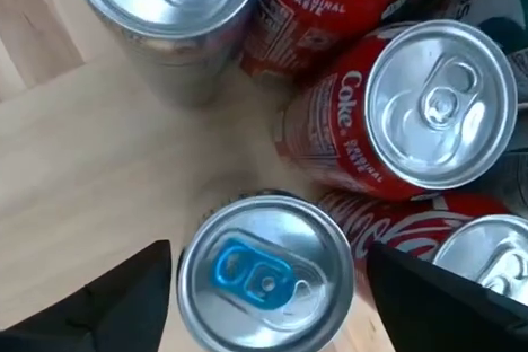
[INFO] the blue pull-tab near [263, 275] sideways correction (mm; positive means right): -5
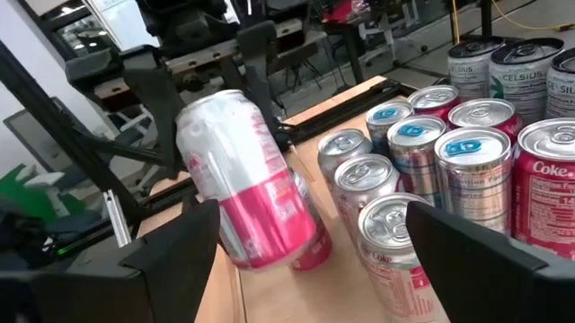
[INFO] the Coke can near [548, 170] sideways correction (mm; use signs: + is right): +172
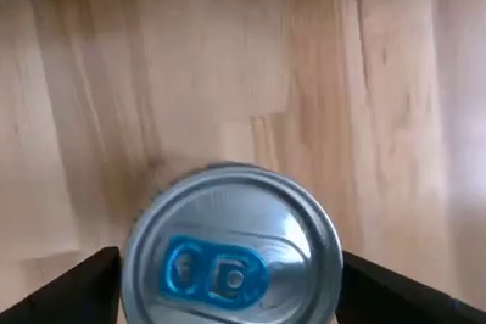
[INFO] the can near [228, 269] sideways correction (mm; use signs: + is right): -3
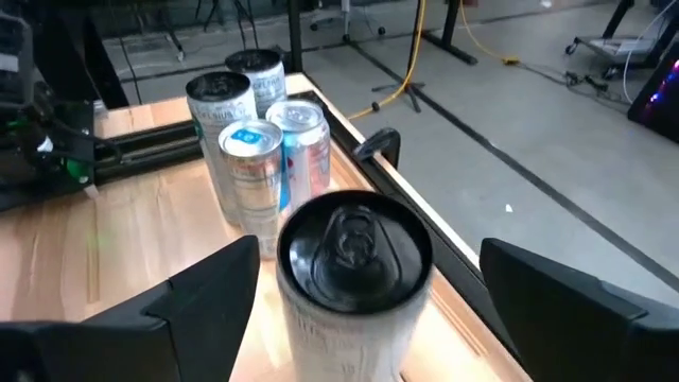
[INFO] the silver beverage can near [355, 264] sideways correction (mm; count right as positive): -7
